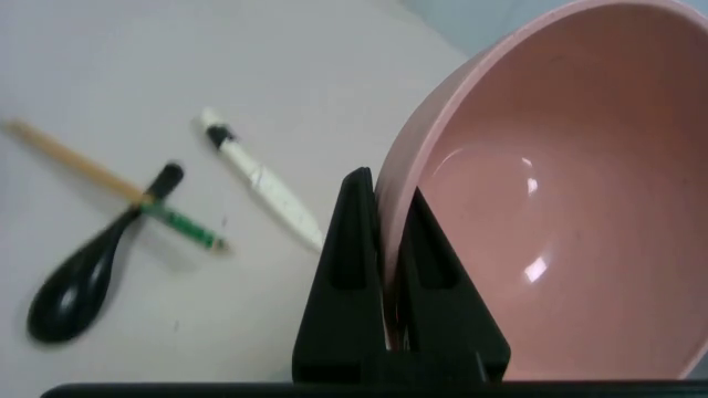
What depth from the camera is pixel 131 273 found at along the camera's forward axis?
26.9 centimetres

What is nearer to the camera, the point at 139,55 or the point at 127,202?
the point at 127,202

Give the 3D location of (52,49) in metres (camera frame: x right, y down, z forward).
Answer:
(-0.344, -0.175, 0.411)

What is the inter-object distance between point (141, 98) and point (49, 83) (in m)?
0.086

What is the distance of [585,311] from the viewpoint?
0.152 metres

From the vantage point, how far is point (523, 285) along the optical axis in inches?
6.15

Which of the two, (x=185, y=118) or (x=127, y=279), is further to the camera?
(x=185, y=118)

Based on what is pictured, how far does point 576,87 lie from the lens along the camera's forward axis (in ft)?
0.427

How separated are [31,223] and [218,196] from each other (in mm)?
137

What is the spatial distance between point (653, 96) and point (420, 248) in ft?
0.363

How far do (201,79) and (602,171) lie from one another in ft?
1.450

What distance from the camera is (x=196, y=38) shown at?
510 millimetres

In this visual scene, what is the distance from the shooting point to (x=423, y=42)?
733 mm

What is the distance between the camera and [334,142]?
0.439 m

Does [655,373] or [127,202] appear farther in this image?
[127,202]

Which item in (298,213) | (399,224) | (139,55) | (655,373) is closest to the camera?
(399,224)

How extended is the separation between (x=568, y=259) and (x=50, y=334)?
11.52 inches

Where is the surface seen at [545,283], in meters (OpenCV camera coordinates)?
(0.084, 0.035, 0.157)

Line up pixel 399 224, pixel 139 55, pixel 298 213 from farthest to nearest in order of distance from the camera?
pixel 139 55 → pixel 298 213 → pixel 399 224

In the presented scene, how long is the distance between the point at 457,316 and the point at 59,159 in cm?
37.8

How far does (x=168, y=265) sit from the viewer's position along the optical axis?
0.281 meters

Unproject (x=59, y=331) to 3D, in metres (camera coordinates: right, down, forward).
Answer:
(-0.182, 0.080, 0.222)

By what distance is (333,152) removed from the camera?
1.396ft
